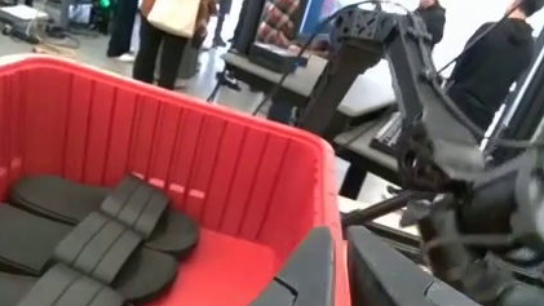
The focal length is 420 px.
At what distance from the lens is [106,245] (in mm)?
509

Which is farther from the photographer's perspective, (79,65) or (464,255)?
(79,65)

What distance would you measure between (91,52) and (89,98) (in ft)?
12.42

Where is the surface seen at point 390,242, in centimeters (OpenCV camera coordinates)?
(23.3, 17.5, 80.0)

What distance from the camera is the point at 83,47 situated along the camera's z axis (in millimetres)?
4123

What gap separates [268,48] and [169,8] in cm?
167.6

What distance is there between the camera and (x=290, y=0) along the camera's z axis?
1202mm

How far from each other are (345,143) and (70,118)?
2.196 ft

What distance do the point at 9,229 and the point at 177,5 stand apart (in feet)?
7.98

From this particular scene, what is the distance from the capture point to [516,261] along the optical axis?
0.33m

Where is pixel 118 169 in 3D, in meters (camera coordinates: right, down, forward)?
(-0.230, 0.026, 0.647)

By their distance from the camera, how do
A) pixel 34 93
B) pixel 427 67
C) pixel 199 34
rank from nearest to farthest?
pixel 427 67, pixel 34 93, pixel 199 34

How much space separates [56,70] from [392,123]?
970mm

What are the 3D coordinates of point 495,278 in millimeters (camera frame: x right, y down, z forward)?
(186, 104, 331)

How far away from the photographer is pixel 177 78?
126.63 inches

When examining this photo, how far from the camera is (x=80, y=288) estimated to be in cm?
42.8

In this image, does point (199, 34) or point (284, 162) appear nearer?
point (284, 162)

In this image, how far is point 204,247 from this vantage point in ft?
2.06

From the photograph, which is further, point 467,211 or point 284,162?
point 284,162

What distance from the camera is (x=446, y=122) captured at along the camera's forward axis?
41.4 cm

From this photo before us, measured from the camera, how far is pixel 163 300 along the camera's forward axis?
0.52 metres

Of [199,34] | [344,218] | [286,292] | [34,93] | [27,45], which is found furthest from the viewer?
[27,45]

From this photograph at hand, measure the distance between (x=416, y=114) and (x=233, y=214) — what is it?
0.34 m
